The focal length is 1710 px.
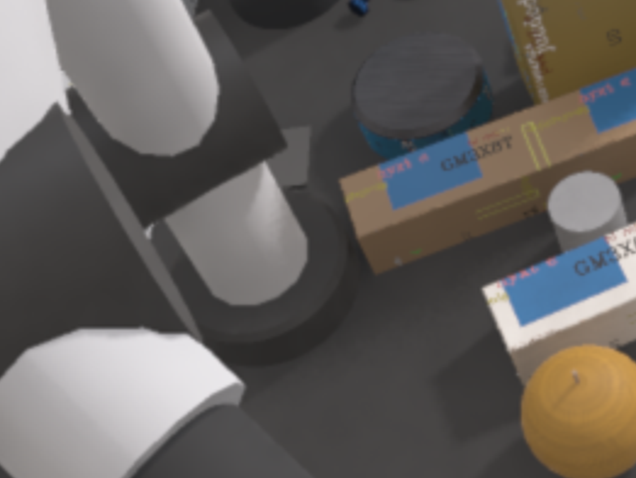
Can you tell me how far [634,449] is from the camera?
0.859 metres

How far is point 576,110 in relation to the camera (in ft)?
3.251

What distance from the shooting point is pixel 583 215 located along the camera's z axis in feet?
3.095

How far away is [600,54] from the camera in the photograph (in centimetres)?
98.5

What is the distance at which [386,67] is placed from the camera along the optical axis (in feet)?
3.484

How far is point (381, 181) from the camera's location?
3.296 feet

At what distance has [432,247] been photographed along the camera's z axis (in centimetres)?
100.9

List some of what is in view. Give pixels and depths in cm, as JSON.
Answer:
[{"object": "can", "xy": [420, 93], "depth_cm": 104.1}, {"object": "box", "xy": [505, 169], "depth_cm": 98.2}]

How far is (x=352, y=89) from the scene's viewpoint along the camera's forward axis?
1.064 metres
